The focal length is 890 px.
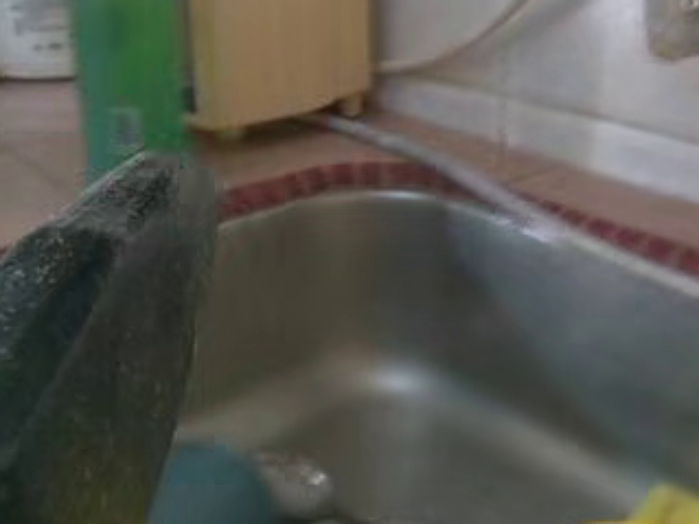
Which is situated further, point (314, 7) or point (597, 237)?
point (314, 7)

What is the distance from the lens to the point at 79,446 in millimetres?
69

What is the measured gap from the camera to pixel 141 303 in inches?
3.13

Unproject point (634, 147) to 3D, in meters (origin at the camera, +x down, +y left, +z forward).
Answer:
(-0.072, -0.182, 0.547)

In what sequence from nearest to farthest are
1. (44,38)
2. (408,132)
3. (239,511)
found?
1. (239,511)
2. (408,132)
3. (44,38)

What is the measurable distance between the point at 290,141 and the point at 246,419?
0.647ft

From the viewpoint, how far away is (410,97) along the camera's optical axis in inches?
27.05

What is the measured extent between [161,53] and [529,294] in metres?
0.26

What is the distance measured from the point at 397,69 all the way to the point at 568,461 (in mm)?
323

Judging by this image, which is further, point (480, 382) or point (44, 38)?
point (44, 38)

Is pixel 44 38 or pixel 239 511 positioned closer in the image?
pixel 239 511

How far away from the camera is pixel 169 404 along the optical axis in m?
0.09

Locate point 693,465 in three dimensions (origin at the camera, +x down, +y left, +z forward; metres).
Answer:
(0.108, -0.183, 0.469)

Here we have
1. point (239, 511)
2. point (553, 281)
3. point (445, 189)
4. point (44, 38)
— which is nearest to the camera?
point (239, 511)

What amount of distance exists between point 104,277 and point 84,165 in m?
0.56

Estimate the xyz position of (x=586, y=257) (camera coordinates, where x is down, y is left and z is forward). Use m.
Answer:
(-0.003, -0.131, 0.483)

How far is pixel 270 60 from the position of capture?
0.61 metres

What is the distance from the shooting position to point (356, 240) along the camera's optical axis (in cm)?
58.4

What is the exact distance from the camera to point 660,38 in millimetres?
433

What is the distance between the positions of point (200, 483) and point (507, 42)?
0.35m

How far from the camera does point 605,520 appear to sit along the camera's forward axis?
0.50 metres

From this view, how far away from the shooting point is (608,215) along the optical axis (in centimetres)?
50.8

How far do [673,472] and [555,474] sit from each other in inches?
2.87
